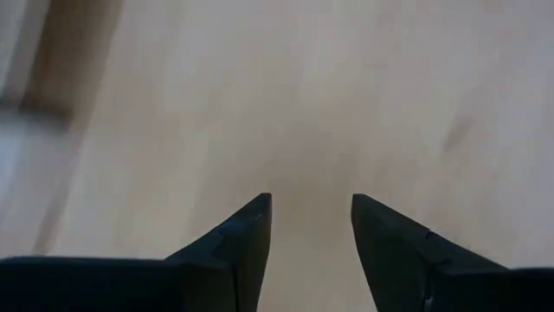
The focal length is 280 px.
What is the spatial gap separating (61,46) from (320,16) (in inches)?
7.10

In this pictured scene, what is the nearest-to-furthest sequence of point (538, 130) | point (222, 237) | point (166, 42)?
point (222, 237), point (538, 130), point (166, 42)

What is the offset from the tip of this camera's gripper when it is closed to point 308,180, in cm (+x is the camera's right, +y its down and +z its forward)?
(0.7, -0.7, 5.7)

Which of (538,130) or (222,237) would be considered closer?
(222,237)

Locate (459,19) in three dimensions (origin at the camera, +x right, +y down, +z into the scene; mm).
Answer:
(103, -80, 159)

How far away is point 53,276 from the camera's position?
1.34 inches

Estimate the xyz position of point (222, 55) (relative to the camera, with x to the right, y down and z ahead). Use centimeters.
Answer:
(-3.6, -6.6, 17.8)

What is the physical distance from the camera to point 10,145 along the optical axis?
19.7cm

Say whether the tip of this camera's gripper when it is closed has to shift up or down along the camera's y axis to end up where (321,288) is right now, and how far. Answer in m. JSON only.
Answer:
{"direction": "down", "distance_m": 0.056}

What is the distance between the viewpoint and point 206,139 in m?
0.177

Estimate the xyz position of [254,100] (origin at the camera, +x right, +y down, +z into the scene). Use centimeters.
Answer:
(-1.6, -3.6, 17.3)

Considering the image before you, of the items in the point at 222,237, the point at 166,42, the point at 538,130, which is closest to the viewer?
the point at 222,237

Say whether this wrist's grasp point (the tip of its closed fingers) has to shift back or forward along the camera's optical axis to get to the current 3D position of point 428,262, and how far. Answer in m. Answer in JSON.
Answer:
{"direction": "back", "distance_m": 0.049}

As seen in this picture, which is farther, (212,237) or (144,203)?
(144,203)

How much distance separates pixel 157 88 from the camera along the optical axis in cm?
18.3

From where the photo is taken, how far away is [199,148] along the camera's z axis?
0.177 m

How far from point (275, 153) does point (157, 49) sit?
10.5cm

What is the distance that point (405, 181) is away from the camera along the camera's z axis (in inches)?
6.24

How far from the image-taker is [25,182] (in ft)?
0.637

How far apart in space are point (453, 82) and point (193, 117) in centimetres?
15.6

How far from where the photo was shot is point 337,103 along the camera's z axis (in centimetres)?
16.6

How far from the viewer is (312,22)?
17.1 cm

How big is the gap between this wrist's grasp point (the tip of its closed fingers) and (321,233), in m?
0.062

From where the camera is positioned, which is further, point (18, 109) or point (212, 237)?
point (18, 109)

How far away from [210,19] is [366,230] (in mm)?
162

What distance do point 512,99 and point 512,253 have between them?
0.084m

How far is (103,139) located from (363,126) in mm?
169
